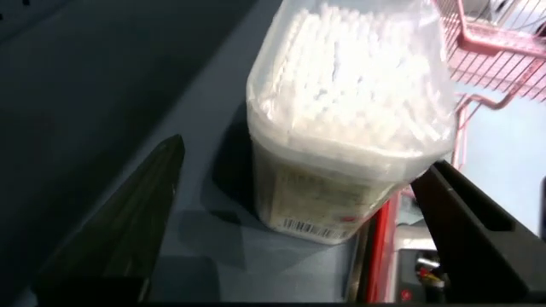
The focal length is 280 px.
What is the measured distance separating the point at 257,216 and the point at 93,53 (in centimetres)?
18.4

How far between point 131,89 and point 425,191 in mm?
191

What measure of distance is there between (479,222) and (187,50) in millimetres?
218

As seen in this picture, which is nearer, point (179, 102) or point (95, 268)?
point (95, 268)

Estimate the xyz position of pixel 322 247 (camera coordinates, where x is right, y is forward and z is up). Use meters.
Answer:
(0.024, 0.139, -0.044)

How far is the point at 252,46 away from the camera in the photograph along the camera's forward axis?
232 mm

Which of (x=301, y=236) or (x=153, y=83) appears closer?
(x=301, y=236)

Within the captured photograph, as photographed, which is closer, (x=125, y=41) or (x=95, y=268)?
(x=95, y=268)

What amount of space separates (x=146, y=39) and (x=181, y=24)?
0.114 ft

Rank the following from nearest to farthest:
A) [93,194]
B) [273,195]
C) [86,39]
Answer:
[273,195], [93,194], [86,39]

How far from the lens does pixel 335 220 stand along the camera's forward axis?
113 millimetres

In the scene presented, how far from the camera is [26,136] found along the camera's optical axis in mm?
173

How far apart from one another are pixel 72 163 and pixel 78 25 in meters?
0.140

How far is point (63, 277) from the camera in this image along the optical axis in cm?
6.1

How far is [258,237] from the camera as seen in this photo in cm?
14.2

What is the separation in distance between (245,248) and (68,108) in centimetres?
15.3

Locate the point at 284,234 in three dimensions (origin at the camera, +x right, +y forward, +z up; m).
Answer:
(0.006, 0.142, -0.038)

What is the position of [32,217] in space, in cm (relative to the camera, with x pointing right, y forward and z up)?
(-12.5, 14.6, -3.0)

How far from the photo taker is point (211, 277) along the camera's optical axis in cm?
13.1

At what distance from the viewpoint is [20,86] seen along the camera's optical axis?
194 mm

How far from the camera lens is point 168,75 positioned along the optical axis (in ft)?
0.675

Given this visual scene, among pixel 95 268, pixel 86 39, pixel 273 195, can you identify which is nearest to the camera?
pixel 95 268

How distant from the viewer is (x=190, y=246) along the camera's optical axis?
13.9 centimetres
